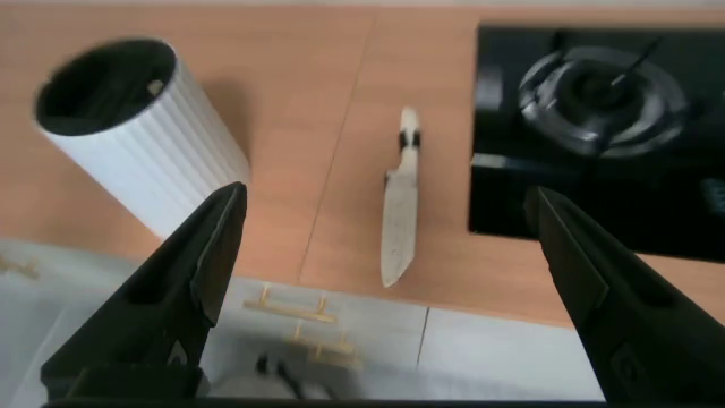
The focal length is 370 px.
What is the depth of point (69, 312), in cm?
129.6
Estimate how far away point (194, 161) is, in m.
0.420
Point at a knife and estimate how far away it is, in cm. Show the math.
Position in the image: (401, 177)
Edge pixels: (386, 196), (417, 198)
Apparent size = √((417 - 386)² + (198 - 196)²) = 31 px
Real size ≈ 3.9 cm
Distance = focal length × real size / apparent size = 370 × 3.9 / 31 = 46.5 cm
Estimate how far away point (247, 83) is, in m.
0.593
